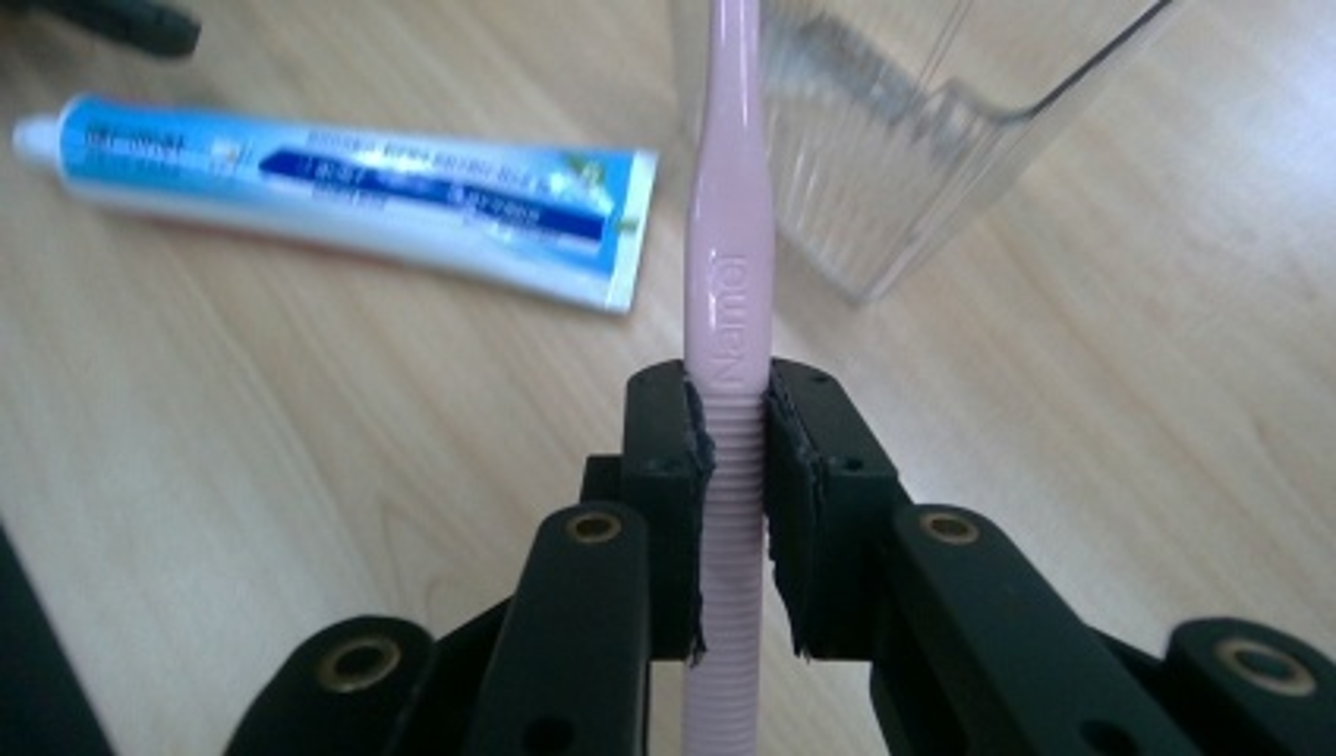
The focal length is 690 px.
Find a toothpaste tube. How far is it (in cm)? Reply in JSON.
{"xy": [345, 190], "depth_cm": 21.7}
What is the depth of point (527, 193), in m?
0.23
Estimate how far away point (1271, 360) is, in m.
0.22
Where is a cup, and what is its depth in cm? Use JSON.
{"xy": [899, 143], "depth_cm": 14.7}
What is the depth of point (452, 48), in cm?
26.8
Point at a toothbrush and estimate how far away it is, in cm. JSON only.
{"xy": [726, 285], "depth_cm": 9.6}
